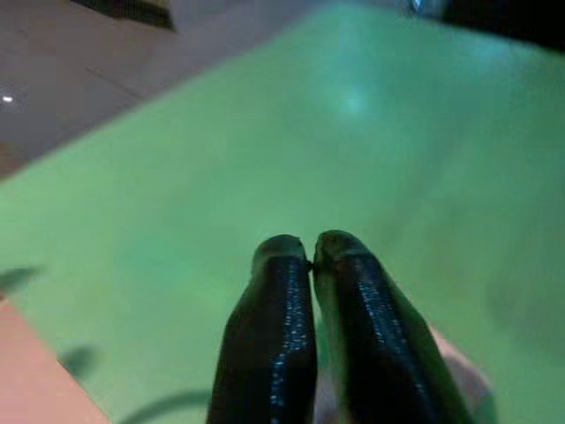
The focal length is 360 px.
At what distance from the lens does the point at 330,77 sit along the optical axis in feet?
1.044

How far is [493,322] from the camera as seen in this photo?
175mm

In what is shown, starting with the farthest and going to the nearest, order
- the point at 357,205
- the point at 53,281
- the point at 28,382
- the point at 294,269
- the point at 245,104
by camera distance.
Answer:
the point at 245,104 → the point at 357,205 → the point at 53,281 → the point at 28,382 → the point at 294,269

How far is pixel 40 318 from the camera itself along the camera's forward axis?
166 millimetres

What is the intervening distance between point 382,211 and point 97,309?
6.47 inches

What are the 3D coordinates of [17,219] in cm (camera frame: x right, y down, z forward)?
(-15.1, 0.6, 20.3)

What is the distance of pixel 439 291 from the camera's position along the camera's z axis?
0.185 m

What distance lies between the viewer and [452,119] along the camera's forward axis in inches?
11.08

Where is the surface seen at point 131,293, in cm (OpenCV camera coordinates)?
(-7.5, 4.2, 17.7)

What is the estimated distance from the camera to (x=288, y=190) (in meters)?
0.228

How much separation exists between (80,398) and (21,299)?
60 mm

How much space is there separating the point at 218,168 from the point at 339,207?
84mm

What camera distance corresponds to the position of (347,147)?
0.844 ft

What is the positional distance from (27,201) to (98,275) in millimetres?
75

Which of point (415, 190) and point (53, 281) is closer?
point (53, 281)

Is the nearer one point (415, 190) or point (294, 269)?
point (294, 269)

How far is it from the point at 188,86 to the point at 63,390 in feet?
0.789

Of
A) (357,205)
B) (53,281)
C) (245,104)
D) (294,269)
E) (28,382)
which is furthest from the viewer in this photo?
(245,104)

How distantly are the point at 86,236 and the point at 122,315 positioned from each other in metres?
0.056

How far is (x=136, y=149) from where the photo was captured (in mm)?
249

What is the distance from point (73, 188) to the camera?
0.222 metres

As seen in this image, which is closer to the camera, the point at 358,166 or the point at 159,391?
the point at 159,391

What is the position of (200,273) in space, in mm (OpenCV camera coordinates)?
(-43, 34, 186)
